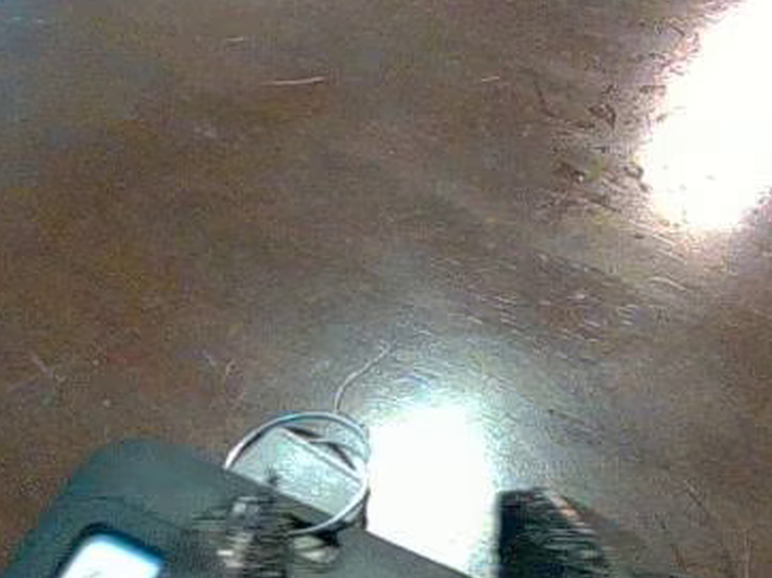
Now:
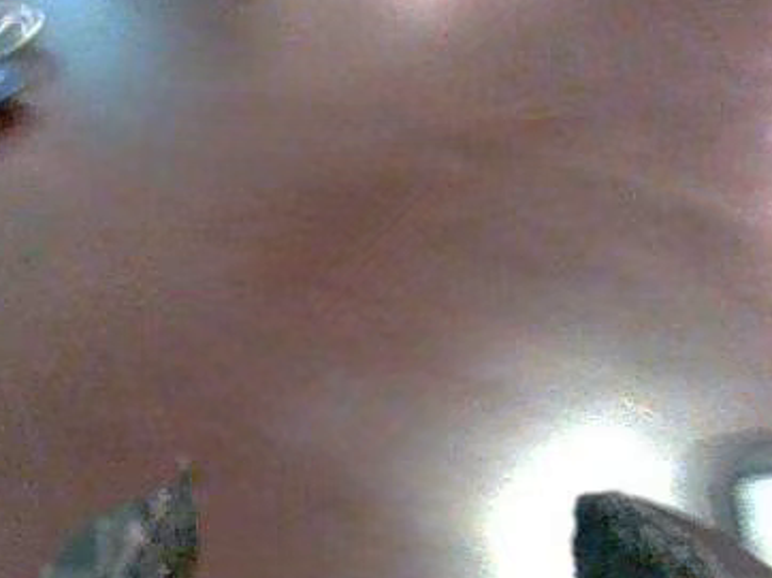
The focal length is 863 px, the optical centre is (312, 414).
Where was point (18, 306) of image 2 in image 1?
out of view
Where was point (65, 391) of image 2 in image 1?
out of view
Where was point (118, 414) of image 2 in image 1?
out of view
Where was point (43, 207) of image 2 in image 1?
out of view
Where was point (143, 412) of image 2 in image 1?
out of view
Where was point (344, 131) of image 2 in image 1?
[105, 81]
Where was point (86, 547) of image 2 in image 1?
on the gripper
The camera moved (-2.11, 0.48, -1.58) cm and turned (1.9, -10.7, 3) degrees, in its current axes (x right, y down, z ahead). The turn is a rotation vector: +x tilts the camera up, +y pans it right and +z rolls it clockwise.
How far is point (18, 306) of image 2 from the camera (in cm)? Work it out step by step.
Same point in image 1: out of view, so can't triangulate
Depth ≈ 19.6 cm
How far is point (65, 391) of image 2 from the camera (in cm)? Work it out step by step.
Same point in image 1: out of view, so can't triangulate
Depth ≈ 17.3 cm
